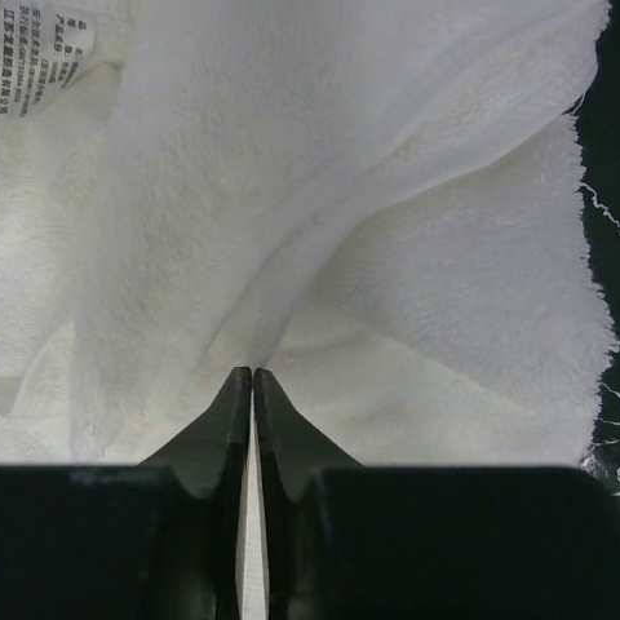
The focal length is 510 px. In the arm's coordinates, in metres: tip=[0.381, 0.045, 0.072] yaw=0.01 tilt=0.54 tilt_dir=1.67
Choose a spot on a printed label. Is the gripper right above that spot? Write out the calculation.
Printed label: pixel (40, 41)
Going straight down, the gripper lands at: (251, 381)
Offset right in the image ≈ -0.050 m
Offset up in the image ≈ 0.091 m
Image right, in the arm's axes = (cos(yaw), sin(yaw)) = (cos(0.01), sin(0.01)) = (1.000, 0.010)
Image up, in the arm's axes = (-sin(yaw), cos(yaw)) = (-0.010, 1.000)
Move = offset right × image right + offset up × image up = -0.050 × (1.000, 0.010) + 0.091 × (-0.010, 1.000) = (-0.051, 0.090) m
Goal = tip + move = (0.381, 0.045) + (-0.051, 0.090) = (0.330, 0.135) m
Length of the move = √((-0.051)² + 0.090²) = 0.103 m
Lined up (within 0.02 m)? 0.103 ≥ 0.02, so no
